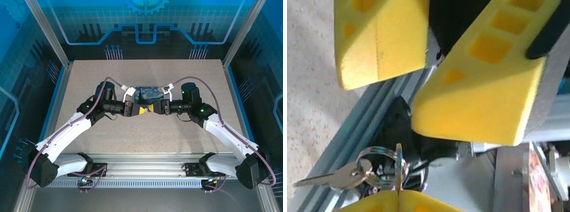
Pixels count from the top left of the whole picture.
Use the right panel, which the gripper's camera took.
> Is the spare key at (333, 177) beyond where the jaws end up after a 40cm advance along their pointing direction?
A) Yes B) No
B) No
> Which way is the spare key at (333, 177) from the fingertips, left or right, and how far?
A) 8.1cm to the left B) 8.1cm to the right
A) 8.1cm to the left
